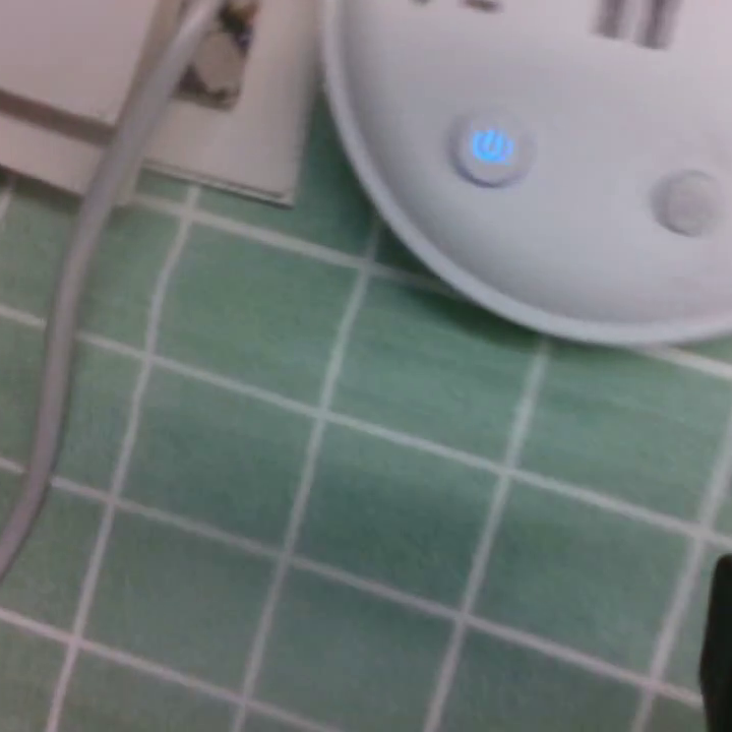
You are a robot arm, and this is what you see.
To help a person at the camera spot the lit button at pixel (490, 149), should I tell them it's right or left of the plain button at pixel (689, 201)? left
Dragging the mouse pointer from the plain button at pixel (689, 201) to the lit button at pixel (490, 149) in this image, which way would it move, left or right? left
